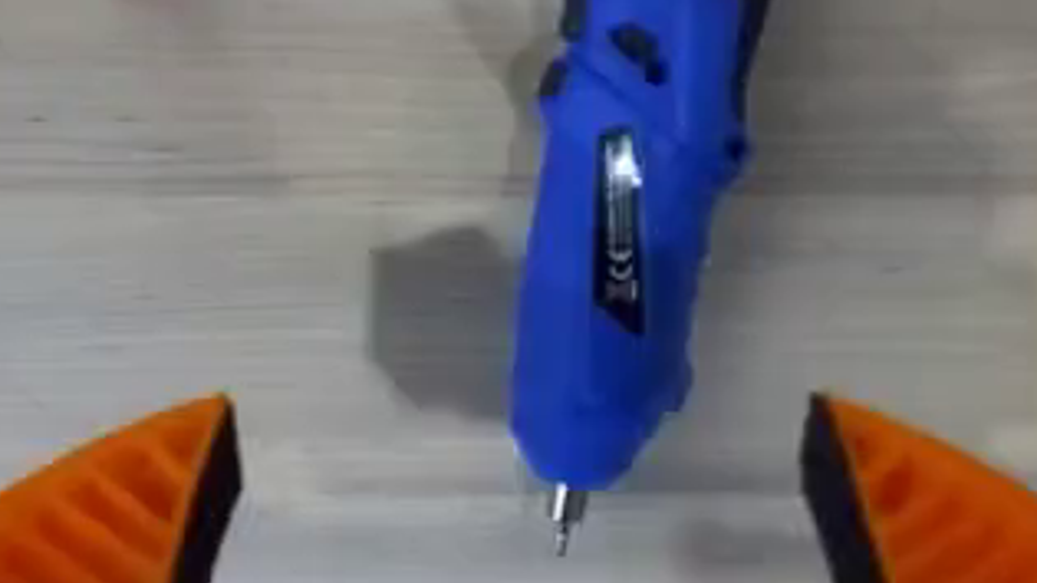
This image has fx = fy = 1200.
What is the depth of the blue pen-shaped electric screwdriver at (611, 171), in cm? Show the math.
True size: about 4.7 cm
Edges: (546, 163), (729, 186)
Size in the image = sqrt((729 - 546)^2 + (186 - 163)^2) = 184 px
Depth = focal length * true size / size in the image = 1200 * 4.7 / 184 = 30.7 cm
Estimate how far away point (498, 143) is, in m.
0.337
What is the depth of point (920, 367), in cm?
34.7
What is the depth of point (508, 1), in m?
0.327
